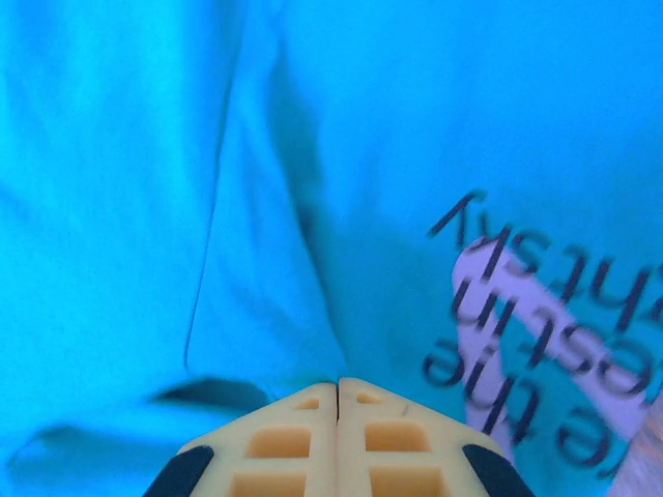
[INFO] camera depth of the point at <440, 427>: 6.9 centimeters
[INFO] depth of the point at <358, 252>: 12.3 centimeters
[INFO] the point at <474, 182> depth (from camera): 11.9 centimeters
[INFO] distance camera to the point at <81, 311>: 12.6 centimeters
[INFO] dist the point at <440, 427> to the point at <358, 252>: 6.2 centimeters
